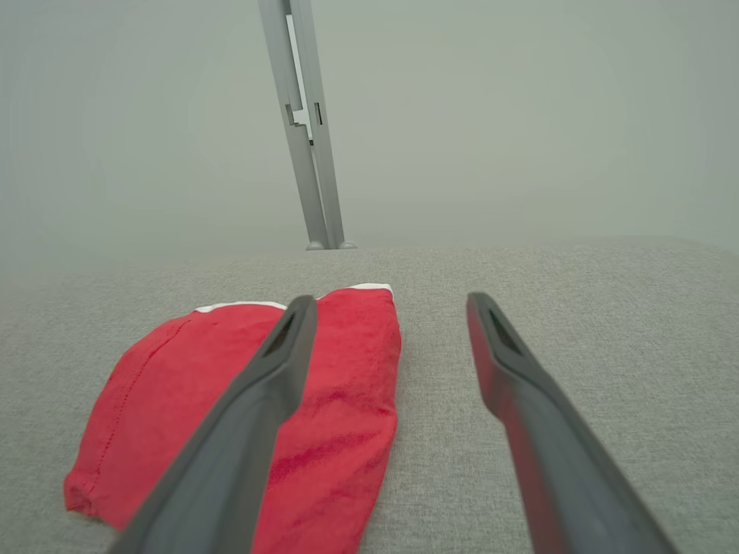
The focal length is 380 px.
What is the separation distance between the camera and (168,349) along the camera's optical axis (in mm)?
234

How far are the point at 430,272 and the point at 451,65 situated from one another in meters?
0.40

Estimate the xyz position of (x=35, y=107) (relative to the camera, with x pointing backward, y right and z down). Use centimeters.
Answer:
(-69.9, -62.7, -32.0)

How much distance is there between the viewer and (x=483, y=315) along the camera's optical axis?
0.313ft

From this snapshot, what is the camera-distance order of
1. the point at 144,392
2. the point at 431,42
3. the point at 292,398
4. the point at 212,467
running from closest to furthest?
the point at 212,467 < the point at 292,398 < the point at 144,392 < the point at 431,42

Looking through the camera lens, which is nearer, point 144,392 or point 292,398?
point 292,398

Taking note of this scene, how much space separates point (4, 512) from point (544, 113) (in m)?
0.76

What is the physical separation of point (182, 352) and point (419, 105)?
555 millimetres

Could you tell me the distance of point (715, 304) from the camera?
303 millimetres

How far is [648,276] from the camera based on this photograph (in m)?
0.35

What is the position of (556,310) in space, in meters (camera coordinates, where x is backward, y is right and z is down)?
(-0.309, 0.154, 0.028)

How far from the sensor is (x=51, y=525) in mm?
197

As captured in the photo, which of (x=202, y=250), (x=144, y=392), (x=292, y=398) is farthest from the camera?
(x=202, y=250)

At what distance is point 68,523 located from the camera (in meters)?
0.20

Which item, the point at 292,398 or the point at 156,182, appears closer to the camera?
the point at 292,398

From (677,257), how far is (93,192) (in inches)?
38.74

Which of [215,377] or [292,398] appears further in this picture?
[215,377]

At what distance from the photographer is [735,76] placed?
1.830 feet

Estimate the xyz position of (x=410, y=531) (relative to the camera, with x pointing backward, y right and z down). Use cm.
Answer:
(-18.0, 2.0, 12.2)

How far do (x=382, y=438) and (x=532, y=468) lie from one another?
0.15 metres

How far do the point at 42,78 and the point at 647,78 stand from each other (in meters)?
1.03

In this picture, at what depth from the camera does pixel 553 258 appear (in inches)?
15.21

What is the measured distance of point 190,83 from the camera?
2.146 feet
